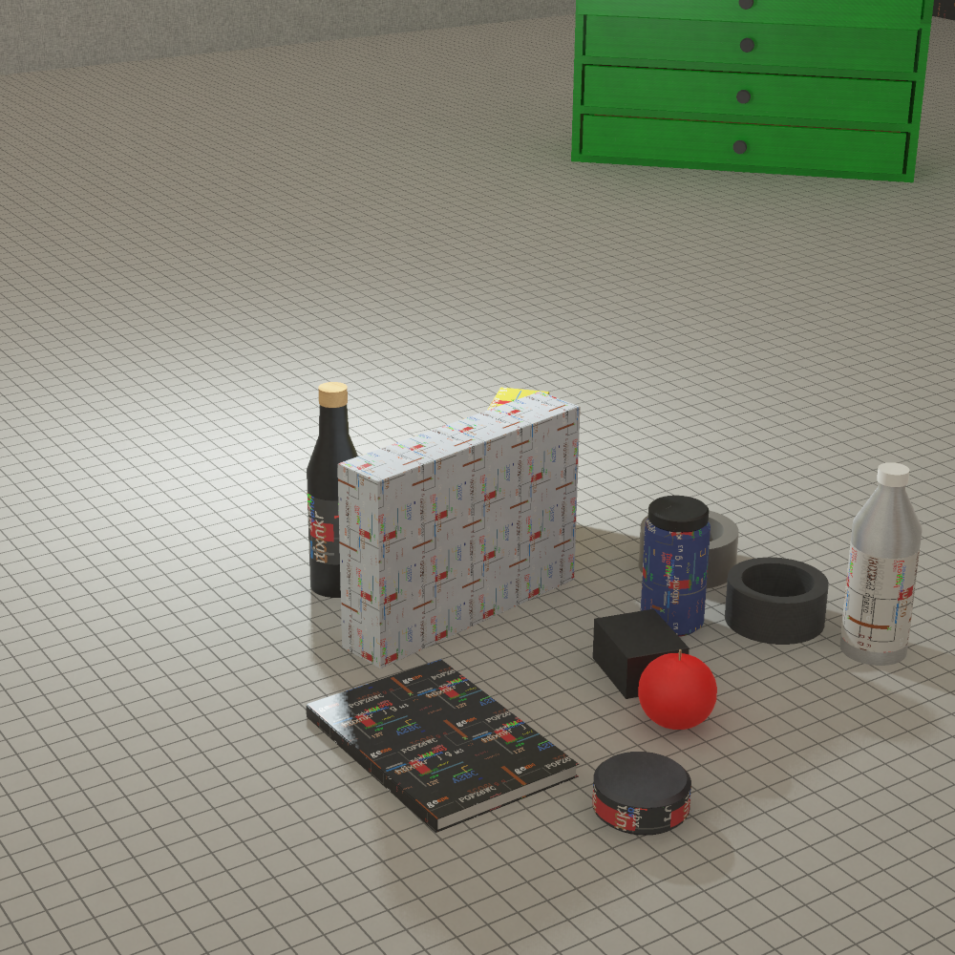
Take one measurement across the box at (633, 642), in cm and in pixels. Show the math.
Real size ≈ 7.8 cm
Edge pixels: (603, 669), (661, 618)
Size in the image = √((661 − 603)² + (669 − 618)²) = 77 px
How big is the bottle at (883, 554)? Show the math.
Real size ≈ 20.7 cm
Edge pixels: (871, 663), (895, 463)
Size in the image = √((895 − 871)² + (663 − 463)²) = 201 px
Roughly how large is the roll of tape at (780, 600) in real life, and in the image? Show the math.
Real size ≈ 10.3 cm
Edge pixels: (726, 597), (827, 604)
Size in the image = √((827 − 726)² + (604 − 597)²) = 101 px
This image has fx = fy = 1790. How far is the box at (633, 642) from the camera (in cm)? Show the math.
Distance from the camera = focal length × real size / size in the image = 1790 × 7.8 / 77 = 181.3 cm
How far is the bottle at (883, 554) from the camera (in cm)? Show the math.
Distance from the camera = focal length × real size / size in the image = 1790 × 20.7 / 201 = 184.3 cm
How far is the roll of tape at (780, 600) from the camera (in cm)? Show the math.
Distance from the camera = focal length × real size / size in the image = 1790 × 10.3 / 101 = 182.5 cm
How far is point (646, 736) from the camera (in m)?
1.675
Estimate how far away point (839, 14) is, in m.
3.308
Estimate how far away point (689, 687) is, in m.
1.649
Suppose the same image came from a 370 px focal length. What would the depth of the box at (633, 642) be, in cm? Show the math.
Distance from the camera = focal length × real size / size in the image = 370 × 7.8 / 77 = 37.5 cm
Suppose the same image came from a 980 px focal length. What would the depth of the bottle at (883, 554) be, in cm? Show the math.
Distance from the camera = focal length × real size / size in the image = 980 × 20.7 / 201 = 100.9 cm
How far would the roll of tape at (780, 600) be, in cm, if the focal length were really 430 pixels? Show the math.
Distance from the camera = focal length × real size / size in the image = 430 × 10.3 / 101 = 43.9 cm
